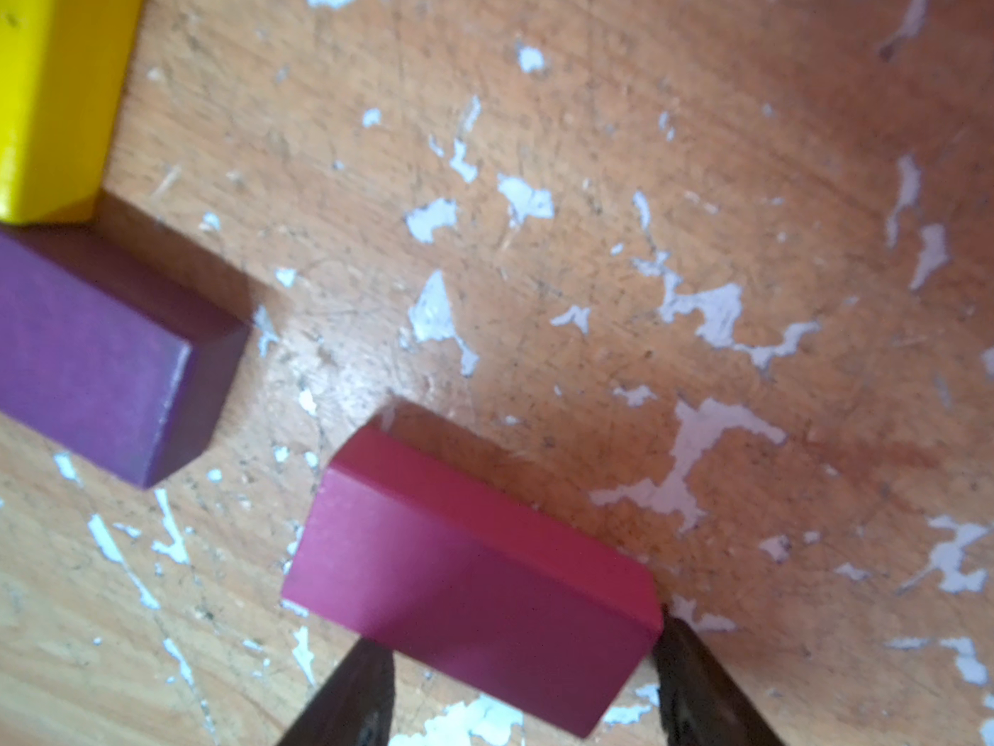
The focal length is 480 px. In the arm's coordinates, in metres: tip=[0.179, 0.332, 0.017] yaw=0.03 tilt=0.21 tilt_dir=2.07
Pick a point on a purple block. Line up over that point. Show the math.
Purple block: pixel (28, 330)
Spot straight below the gripper: (529, 651)
Offset right in the image ≈ -0.077 m
Offset up in the image ≈ 0.060 m
Image right, in the arm's axes = (cos(yaw), sin(yaw)) = (cos(0.03), sin(0.03)) = (1.000, 0.030)
Image up, in the arm's axes = (-sin(yaw), cos(yaw)) = (-0.030, 1.000)
Move = offset right · image right + offset up · image up = -0.077 · (1.000, 0.030) + 0.060 · (-0.030, 1.000) = (-0.079, 0.058) m
Target = tip + move = (0.179, 0.332) + (-0.079, 0.058) = (0.100, 0.390) m
Distance to move = √((-0.079)² + 0.058²) = 0.098 m
Lined up to begin with (within 0.02 m)? 0.098 ≥ 0.02, so no
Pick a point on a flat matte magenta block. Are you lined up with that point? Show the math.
Flat matte magenta block: pixel (469, 571)
Spot straight below the gripper: (529, 651)
Offset right in the image ≈ -0.008 m
Offset up in the image ≈ 0.024 m
Image right, in the arm's axes = (cos(yaw), sin(yaw)) = (cos(0.03), sin(0.03)) = (1.000, 0.030)
Image up, in the arm's axes = (-sin(yaw), cos(yaw)) = (-0.030, 1.000)
Move = offset right · image right + offset up · image up = -0.008 · (1.000, 0.030) + 0.024 · (-0.030, 1.000) = (-0.009, 0.024) m
Target = tip + move = (0.179, 0.332) + (-0.009, 0.024) = (0.170, 0.356) m
Distance to move = √((-0.009)² + 0.024²) = 0.026 m
Lined up (within 0.02 m)? 0.026 ≥ 0.02, so no
